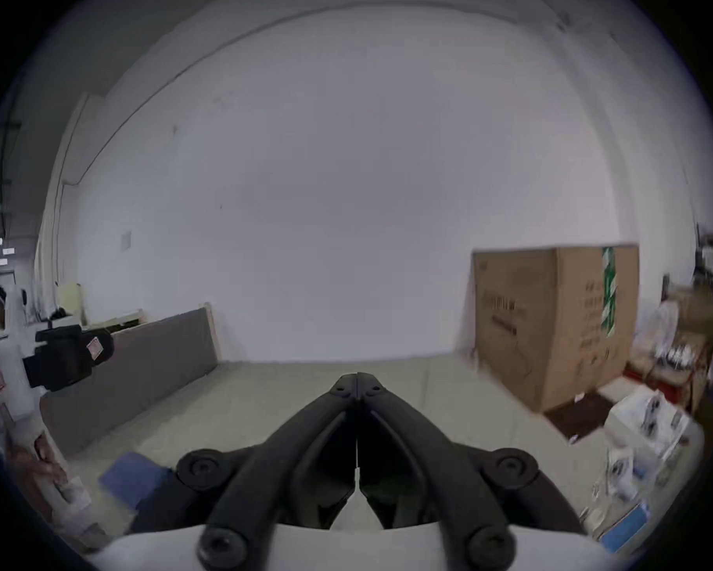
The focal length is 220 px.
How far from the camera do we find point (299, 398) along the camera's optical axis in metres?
0.782

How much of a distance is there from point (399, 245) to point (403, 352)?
0.537 meters

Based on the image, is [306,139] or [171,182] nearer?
[306,139]

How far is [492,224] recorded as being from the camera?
0.972 meters

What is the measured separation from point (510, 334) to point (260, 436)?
91.9cm

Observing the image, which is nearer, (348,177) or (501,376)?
(501,376)

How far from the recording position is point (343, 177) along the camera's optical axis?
40.46 inches

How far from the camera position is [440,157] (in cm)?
95.9

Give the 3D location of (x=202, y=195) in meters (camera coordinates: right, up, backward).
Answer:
(-0.983, 0.577, -1.123)

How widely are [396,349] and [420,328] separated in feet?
0.528

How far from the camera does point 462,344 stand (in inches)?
41.54

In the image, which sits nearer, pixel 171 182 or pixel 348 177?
pixel 348 177

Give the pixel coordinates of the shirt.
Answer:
(134, 481)

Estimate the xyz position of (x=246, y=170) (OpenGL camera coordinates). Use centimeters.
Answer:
(-63.2, 66.8, -107.5)

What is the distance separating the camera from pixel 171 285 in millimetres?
1218

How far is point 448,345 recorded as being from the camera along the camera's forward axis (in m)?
1.064

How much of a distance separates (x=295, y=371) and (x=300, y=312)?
30.3 cm

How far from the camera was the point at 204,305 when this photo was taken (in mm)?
1169
